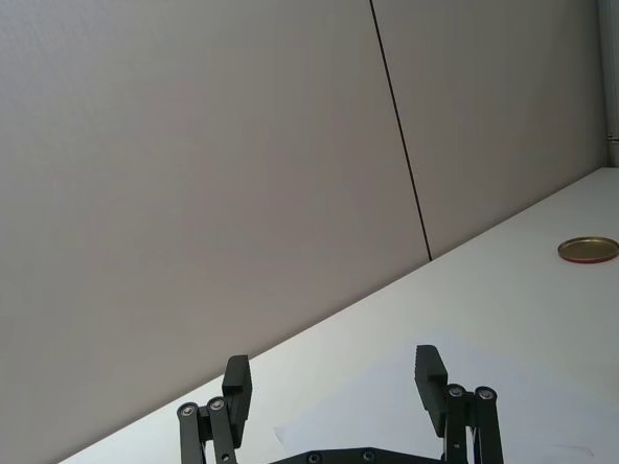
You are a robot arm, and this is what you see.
In terms of distance to the camera, which is greater: the point at x=163, y=238 or the point at x=390, y=205? Format: JSON
=> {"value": "point at x=390, y=205"}
In terms of distance to the camera, which is greater: the point at x=191, y=447 or the point at x=319, y=311? Format: JSON
=> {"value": "point at x=319, y=311"}
In terms of distance to the camera, which is greater: the point at x=264, y=362 or the point at x=613, y=177? Format: JSON
=> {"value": "point at x=613, y=177"}
How much distance separates the camera from the point at x=79, y=284? (Unit: millimetres) Format: JSON
=> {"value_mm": 414}
Find the distance between the point at x=613, y=177 and the point at x=79, y=284. (Unit: millimetres) Format: JSON
=> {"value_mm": 876}
Next, the distance between the point at x=390, y=205 and the point at x=163, y=238. (Unit: millimetres) Format: JSON
=> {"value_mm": 311}
I need the actual distance from the point at x=264, y=362 to the point at x=191, y=447, not the on-screen one. (Unit: millimetres) Format: JSON
=> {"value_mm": 346}
